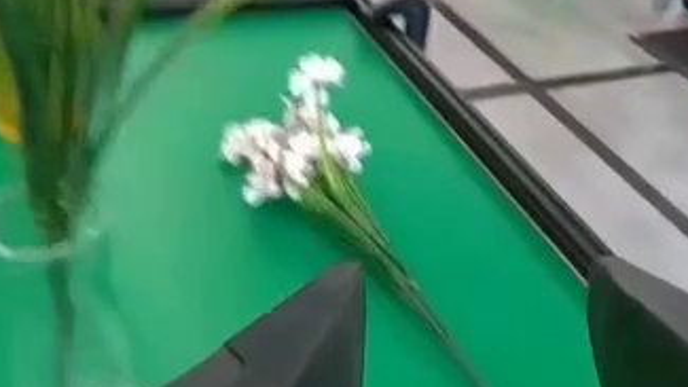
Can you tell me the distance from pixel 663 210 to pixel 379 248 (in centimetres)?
171.0

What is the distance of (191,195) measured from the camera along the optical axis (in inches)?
19.04

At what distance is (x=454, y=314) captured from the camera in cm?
42.9

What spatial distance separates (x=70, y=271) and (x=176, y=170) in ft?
0.817

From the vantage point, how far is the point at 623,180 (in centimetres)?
196.6

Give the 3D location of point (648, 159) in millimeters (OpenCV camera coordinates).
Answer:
(964, -107, 2080)

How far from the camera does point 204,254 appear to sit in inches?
17.47

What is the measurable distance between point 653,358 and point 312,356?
41 millimetres

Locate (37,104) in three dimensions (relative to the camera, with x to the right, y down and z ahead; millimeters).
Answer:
(-104, -30, 242)

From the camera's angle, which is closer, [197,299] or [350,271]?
[350,271]

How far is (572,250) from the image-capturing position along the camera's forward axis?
1.561ft

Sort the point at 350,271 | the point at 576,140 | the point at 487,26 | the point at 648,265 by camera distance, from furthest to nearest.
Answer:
the point at 487,26
the point at 576,140
the point at 648,265
the point at 350,271

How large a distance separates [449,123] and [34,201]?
1.286 ft

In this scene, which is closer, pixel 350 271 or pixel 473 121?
pixel 350 271

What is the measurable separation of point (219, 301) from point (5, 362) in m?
0.114

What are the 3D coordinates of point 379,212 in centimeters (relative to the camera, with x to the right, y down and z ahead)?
(2.7, 1.3, 49.3)

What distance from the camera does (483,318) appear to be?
430 millimetres

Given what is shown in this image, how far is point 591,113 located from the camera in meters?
2.241

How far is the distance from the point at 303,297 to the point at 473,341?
342 millimetres

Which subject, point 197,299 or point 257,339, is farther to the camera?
point 197,299

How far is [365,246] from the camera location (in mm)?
445

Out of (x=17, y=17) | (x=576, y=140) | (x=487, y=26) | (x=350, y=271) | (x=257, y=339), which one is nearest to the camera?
(x=257, y=339)

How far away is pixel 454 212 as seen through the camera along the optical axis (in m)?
0.503
